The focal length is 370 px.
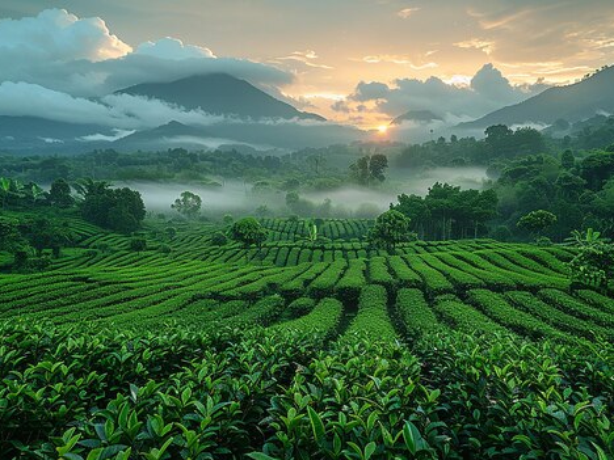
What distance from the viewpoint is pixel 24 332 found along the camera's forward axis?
27.4 feet

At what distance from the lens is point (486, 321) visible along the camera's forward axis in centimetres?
1777

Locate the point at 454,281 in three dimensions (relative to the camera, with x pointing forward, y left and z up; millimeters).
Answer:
(25511, -10435, -3616)

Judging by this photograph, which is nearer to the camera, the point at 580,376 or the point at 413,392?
the point at 413,392

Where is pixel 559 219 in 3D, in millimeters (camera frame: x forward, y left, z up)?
(64882, -46410, 1881)

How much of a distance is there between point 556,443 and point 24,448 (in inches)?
210

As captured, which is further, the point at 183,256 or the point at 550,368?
the point at 183,256

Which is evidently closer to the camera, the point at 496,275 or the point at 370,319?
the point at 370,319

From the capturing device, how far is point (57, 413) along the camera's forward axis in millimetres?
4823

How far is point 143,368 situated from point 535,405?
19.9 feet

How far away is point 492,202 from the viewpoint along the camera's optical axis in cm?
7226

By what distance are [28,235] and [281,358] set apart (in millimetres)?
75910

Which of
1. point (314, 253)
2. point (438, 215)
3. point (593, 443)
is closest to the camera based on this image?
point (593, 443)

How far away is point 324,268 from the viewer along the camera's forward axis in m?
36.6

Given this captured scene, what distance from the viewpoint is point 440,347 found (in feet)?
25.2

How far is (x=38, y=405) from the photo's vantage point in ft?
15.8

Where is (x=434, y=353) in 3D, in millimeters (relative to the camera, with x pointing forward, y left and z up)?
(7685, -2716, -2606)

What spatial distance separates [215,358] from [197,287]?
2209 centimetres

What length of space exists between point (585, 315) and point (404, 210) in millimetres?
60098

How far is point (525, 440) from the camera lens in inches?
145

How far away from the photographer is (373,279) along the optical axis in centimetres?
2783

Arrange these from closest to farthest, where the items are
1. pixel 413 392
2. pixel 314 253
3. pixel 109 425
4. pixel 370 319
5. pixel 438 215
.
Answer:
pixel 109 425 < pixel 413 392 < pixel 370 319 < pixel 314 253 < pixel 438 215

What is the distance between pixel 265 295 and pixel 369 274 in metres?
9.14
